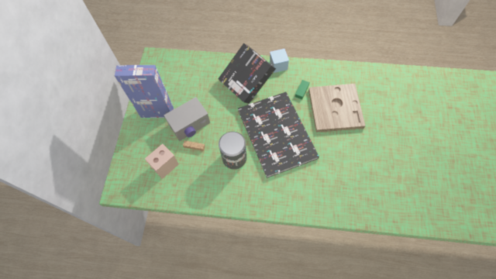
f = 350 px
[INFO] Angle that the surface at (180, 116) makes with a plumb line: 90 deg
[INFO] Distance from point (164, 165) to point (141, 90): 218 millimeters
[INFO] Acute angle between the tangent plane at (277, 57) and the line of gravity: 89 deg
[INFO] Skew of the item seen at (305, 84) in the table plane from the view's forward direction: 29 deg
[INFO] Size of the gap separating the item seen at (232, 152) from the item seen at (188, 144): 60 millimeters
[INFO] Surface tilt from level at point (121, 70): 0 deg
